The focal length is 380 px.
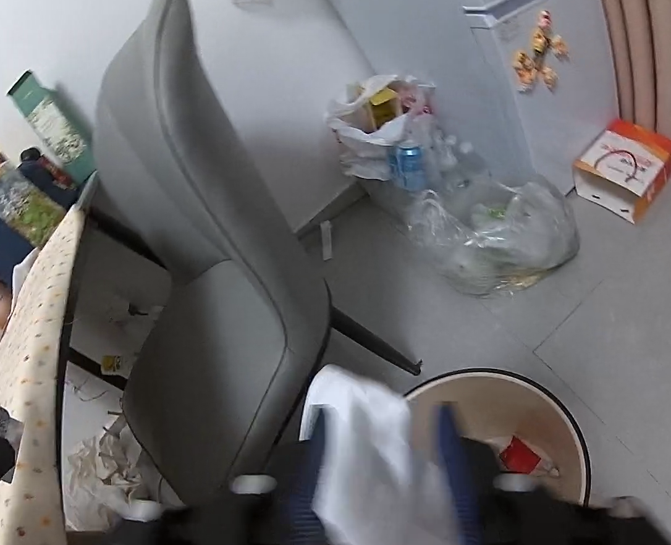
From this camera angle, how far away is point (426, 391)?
390 mm

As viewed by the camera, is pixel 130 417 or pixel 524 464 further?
pixel 130 417

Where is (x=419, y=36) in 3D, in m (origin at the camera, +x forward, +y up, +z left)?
(0.730, 0.543, -0.172)

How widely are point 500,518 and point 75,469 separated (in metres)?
1.663

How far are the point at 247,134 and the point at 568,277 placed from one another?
93.8 cm

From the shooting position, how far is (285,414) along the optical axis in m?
0.501

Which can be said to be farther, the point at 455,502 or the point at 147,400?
the point at 147,400

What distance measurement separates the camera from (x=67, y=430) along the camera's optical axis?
1.134 m

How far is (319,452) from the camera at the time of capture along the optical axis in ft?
0.301

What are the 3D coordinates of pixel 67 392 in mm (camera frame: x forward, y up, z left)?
(1138, -415, 1047)

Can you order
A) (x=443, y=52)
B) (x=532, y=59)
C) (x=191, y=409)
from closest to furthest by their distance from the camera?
(x=191, y=409), (x=532, y=59), (x=443, y=52)

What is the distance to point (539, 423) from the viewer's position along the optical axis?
0.394 meters

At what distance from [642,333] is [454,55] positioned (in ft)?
2.364

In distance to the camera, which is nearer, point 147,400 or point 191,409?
point 191,409

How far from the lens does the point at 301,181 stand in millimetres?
1194

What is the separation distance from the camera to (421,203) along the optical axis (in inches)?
32.28

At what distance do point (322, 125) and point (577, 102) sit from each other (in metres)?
0.731

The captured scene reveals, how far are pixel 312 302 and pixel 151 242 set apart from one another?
420 mm

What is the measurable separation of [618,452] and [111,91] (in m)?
1.163

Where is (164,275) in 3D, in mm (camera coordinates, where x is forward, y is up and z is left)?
(1162, 1, 563)

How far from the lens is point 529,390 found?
1.076 feet

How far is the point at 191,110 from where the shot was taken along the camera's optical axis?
34.1cm

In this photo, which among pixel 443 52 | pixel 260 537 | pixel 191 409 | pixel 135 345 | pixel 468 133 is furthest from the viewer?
pixel 135 345
